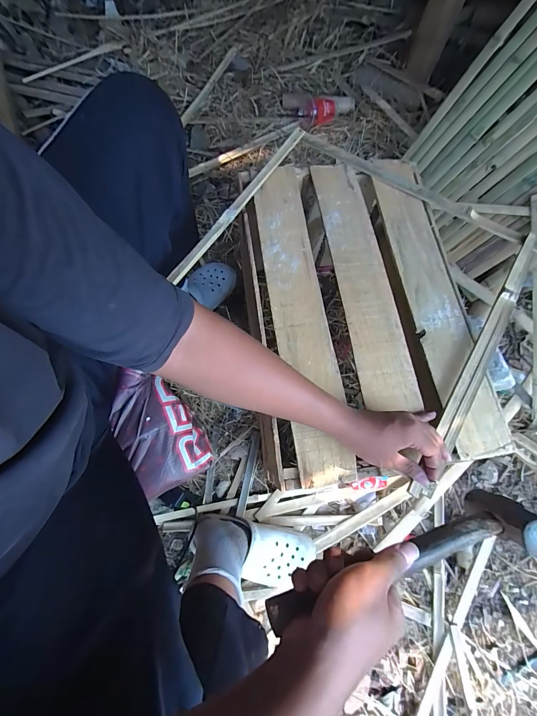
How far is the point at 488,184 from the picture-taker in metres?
0.81

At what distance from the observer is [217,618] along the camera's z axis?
420mm

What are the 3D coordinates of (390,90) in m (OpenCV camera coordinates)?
(0.408, -0.894, 1.063)

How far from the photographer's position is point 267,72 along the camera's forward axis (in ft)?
3.50

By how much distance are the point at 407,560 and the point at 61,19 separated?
5.807ft

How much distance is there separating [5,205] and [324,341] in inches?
16.44

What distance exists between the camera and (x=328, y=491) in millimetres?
764

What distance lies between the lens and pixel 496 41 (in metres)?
0.73

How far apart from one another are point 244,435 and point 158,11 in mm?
1513

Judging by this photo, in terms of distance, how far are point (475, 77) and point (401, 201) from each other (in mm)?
481

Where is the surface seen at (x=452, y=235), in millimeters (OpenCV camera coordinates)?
(516, -343, 889)

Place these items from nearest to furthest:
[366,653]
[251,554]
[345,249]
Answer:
[366,653]
[345,249]
[251,554]

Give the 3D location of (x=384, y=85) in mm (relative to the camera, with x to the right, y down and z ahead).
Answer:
(387, -915, 1065)

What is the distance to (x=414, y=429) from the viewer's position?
1.355 feet

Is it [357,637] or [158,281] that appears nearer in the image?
[357,637]

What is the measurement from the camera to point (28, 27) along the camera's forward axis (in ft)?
3.38

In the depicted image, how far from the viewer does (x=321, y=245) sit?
0.86 metres

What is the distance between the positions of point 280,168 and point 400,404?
506 mm

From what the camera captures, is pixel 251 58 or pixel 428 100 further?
pixel 251 58

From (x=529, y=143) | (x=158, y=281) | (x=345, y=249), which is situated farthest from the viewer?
(x=529, y=143)

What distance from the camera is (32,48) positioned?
1022mm

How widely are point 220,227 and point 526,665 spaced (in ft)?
3.62

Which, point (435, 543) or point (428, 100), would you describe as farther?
point (428, 100)
